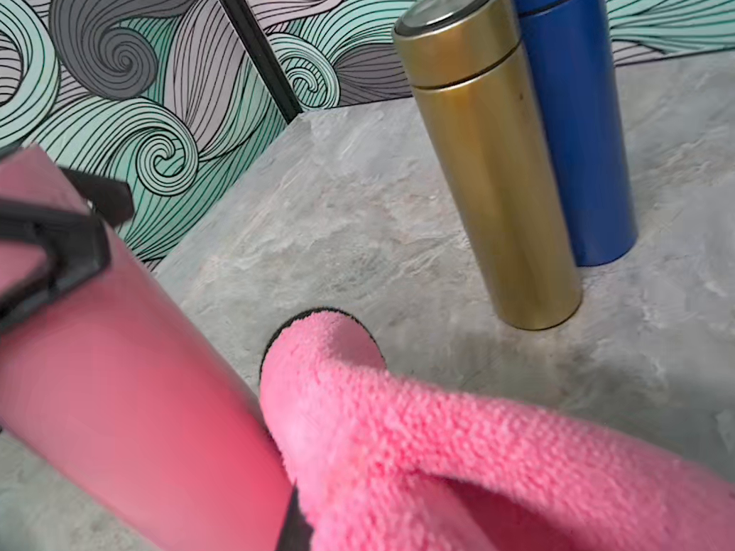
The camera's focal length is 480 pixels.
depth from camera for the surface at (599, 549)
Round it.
8 centimetres
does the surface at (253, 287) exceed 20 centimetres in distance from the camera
yes
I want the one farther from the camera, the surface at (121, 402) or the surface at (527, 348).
the surface at (527, 348)
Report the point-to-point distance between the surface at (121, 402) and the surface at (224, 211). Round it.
63 centimetres
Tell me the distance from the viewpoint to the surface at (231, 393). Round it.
17 centimetres
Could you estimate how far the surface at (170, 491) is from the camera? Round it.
16 centimetres
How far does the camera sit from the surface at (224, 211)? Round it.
74 centimetres
